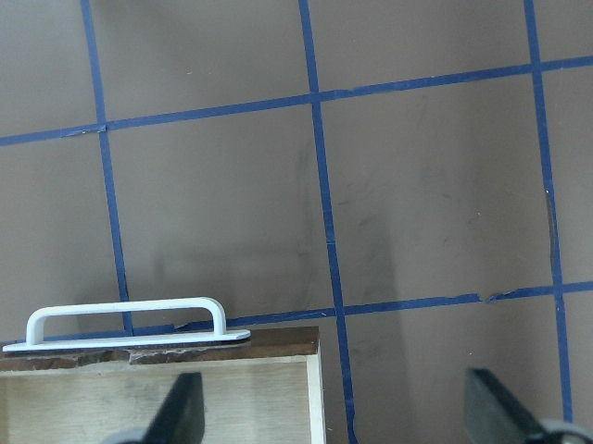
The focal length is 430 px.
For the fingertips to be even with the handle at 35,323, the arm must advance 191 millimetres.
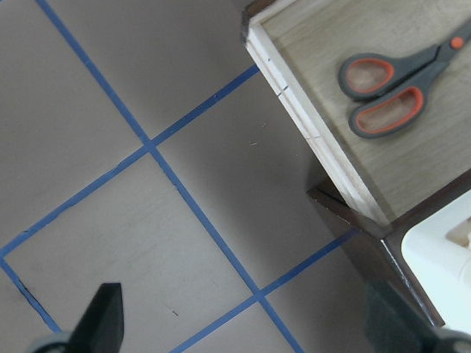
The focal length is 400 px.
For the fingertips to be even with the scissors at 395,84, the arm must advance 210 millimetres.
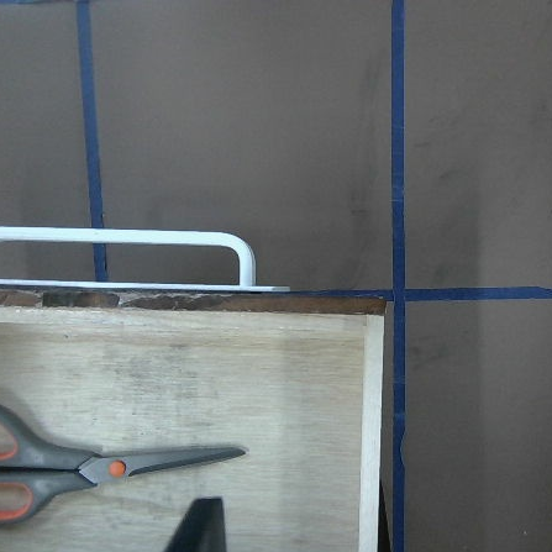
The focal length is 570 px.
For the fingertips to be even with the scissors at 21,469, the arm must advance 193 millimetres.
